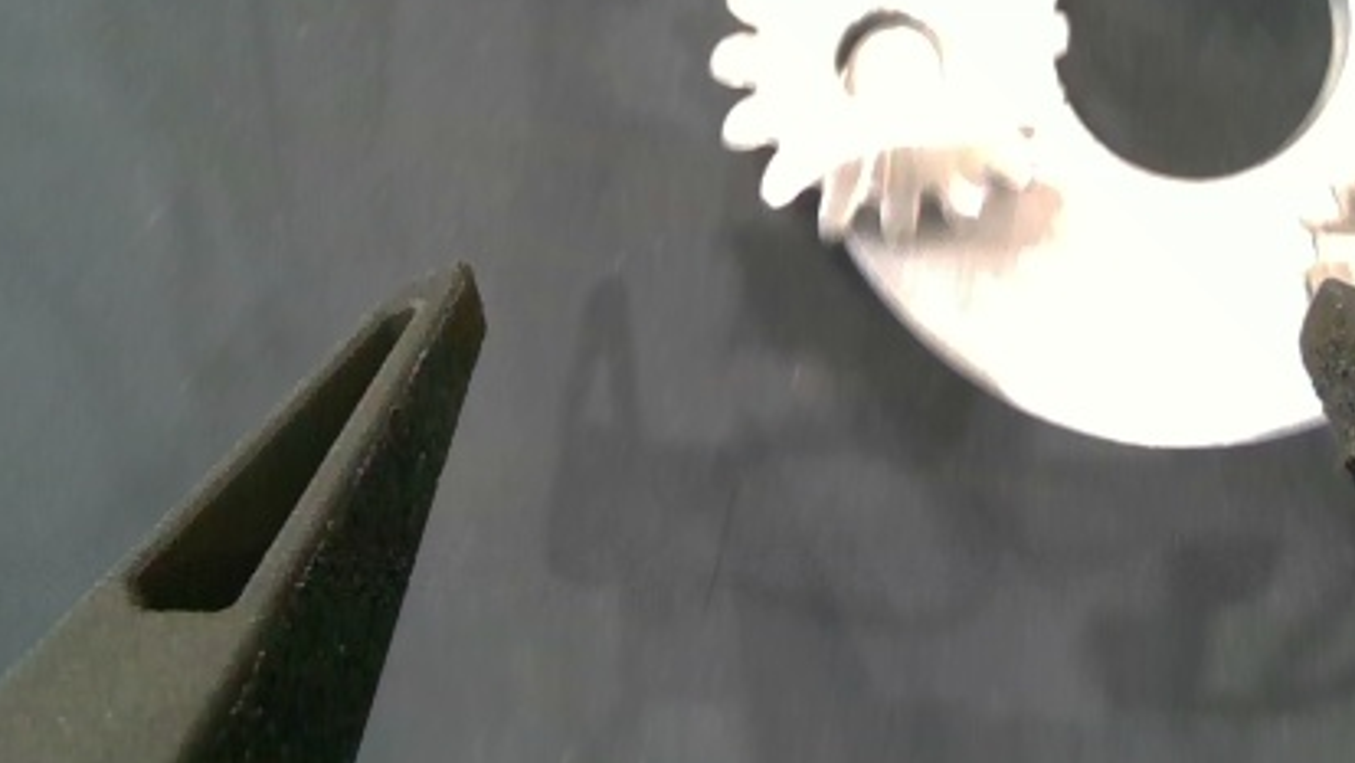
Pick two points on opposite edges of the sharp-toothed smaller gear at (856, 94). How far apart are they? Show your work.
Physical span ≈ 5.0 cm
Endpoints: (721, 45), (1028, 158)
Span in the image = √((1028 − 721)² + (158 − 45)²) = 327 px
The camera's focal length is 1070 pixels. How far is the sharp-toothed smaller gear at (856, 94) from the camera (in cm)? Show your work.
Distance = focal length × physical span ÷ span in the image = 1070 × 5.0 ÷ 327 = 16.4 cm
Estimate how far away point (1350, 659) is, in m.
0.201
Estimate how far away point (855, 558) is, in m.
0.201
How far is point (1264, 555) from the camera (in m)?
0.199
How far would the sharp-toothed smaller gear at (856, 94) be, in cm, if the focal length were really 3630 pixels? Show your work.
Distance = focal length × physical span ÷ span in the image = 3630 × 5.0 ÷ 327 = 55.5 cm
